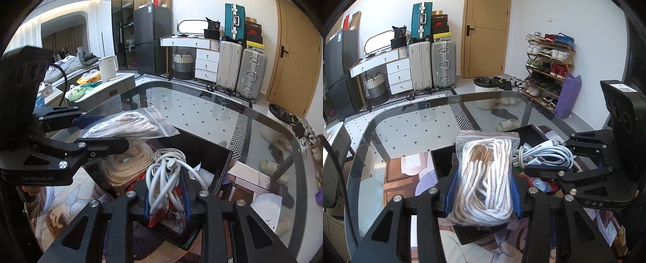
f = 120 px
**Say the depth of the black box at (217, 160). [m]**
0.149 metres

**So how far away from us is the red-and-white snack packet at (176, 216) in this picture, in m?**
0.113 metres

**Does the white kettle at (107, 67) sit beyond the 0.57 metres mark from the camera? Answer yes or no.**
yes

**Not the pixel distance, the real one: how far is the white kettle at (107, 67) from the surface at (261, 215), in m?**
1.230 metres

